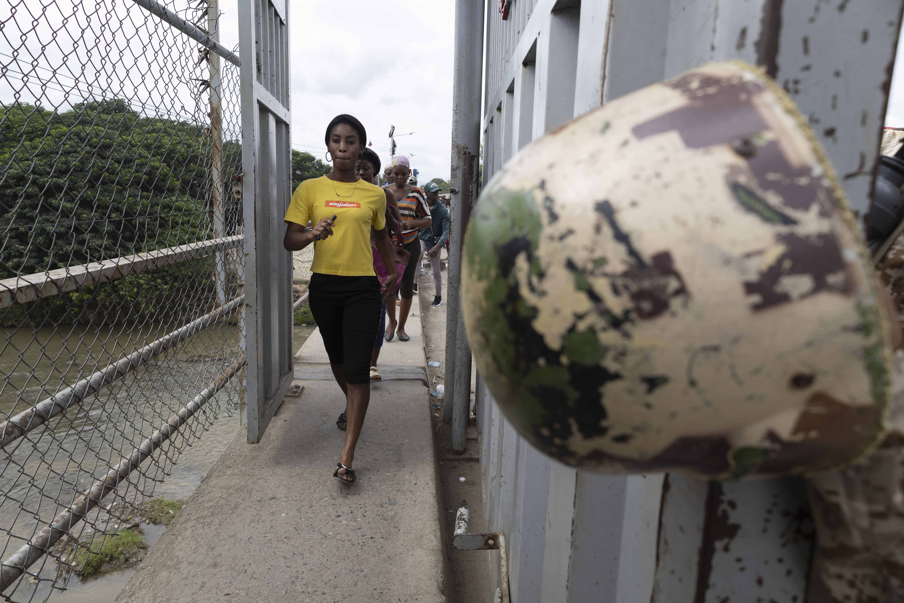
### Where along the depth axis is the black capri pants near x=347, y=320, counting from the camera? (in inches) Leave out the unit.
125.2

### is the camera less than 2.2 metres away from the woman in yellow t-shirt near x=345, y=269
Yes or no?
no

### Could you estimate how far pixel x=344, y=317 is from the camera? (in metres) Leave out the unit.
3.190

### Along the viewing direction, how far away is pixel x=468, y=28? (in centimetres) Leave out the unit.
341.1

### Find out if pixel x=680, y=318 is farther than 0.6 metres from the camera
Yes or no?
yes

